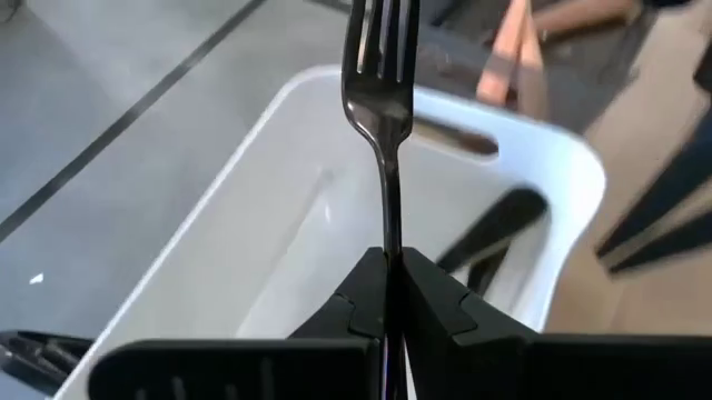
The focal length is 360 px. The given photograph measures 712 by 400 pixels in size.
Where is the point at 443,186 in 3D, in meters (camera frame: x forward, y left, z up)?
(0.223, -0.052, 0.010)

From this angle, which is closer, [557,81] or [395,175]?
[395,175]

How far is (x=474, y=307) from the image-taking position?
0.07 metres

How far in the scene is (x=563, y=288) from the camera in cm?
19.0

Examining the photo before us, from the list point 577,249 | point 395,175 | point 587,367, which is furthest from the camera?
point 577,249

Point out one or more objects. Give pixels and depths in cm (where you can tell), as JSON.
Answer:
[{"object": "fork", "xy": [382, 82], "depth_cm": 11.4}, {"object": "white bin", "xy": [534, 167]}]

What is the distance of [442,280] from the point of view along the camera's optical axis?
0.266ft

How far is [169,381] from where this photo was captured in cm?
3.5

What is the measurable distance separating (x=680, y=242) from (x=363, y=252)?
0.14 meters

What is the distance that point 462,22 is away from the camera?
272 mm

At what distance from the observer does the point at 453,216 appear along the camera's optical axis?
0.21 m

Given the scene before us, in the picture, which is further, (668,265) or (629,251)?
(668,265)

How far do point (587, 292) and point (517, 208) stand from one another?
0.06 metres

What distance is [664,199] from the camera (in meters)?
0.10

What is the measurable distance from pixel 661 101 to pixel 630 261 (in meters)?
0.19

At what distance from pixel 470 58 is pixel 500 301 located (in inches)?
6.56

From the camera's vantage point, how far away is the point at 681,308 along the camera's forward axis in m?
0.18

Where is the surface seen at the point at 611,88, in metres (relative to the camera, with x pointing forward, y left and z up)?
(0.245, -0.173, 0.079)
